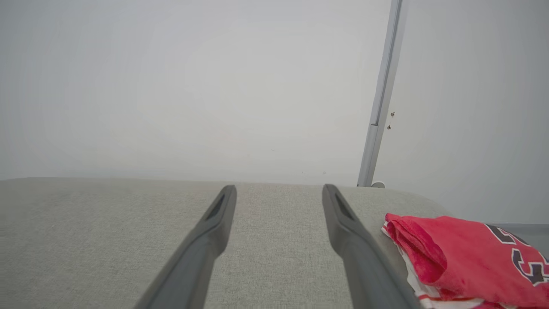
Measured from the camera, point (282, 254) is 277 millimetres away.
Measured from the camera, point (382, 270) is 63 millimetres away.
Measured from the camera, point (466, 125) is 626 millimetres away.
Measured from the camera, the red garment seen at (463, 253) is 229 millimetres away.
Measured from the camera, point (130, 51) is 525 millimetres away.
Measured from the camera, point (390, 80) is 567 millimetres away.
